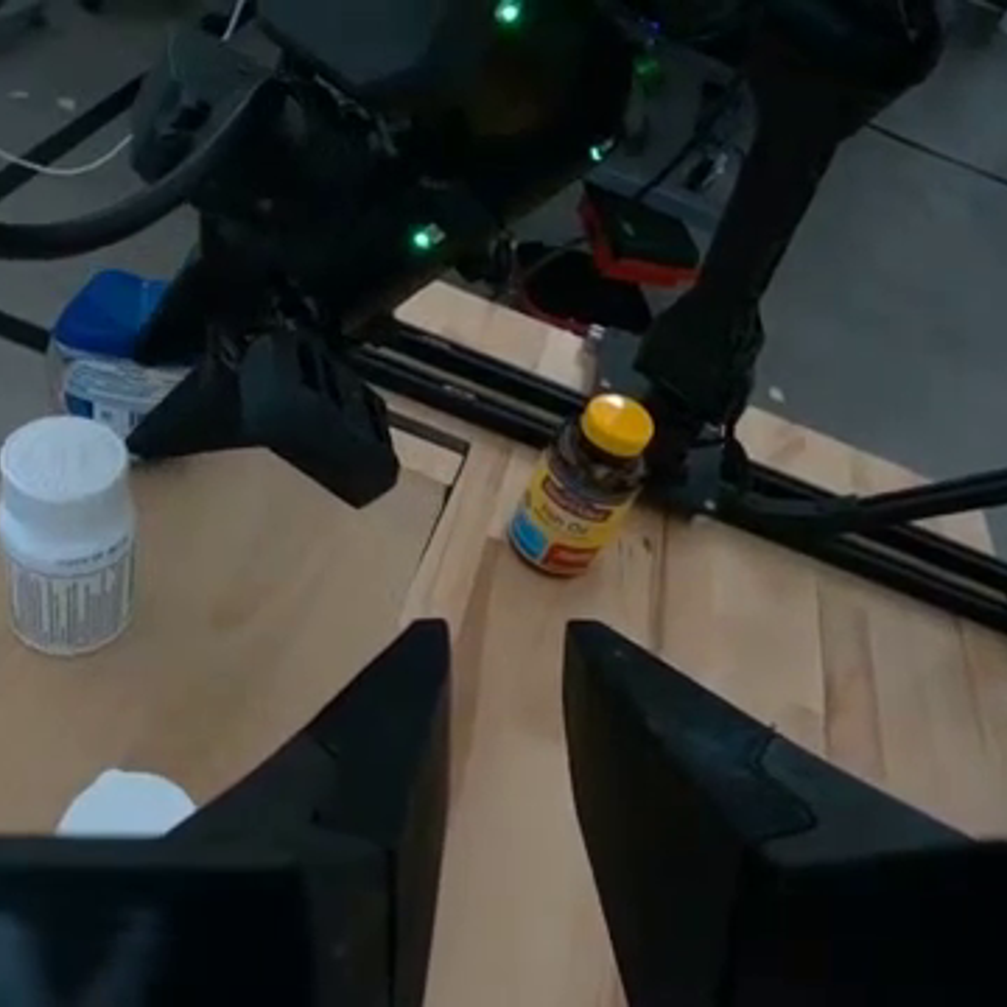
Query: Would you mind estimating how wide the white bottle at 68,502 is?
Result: The real width of the white bottle at 68,502 is roughly 4.6 cm.
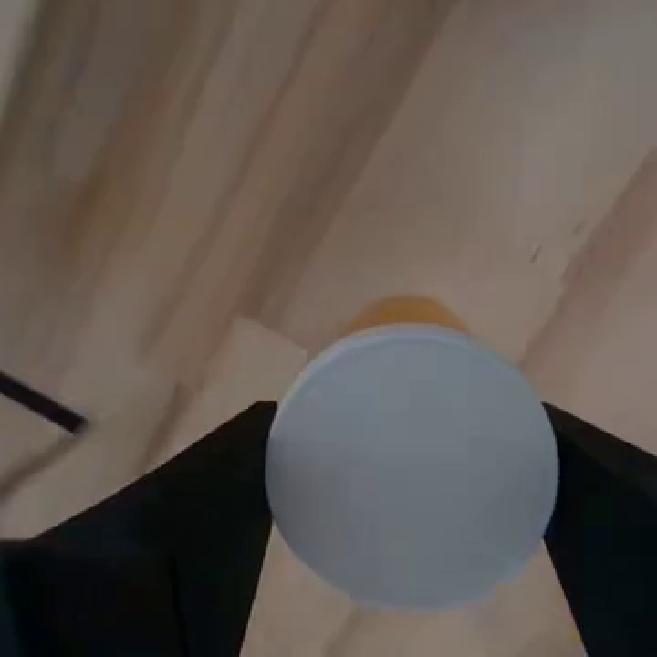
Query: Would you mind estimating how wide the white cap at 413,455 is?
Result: The real width of the white cap at 413,455 is roughly 4.3 cm.
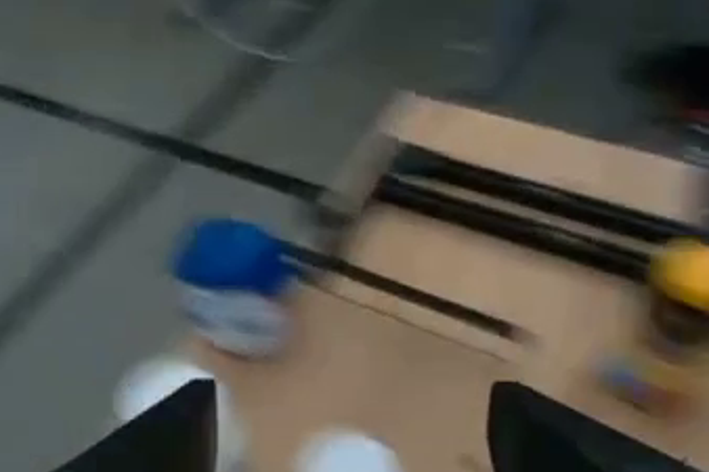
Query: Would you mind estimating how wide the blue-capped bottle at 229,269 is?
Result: The real width of the blue-capped bottle at 229,269 is roughly 5.9 cm.
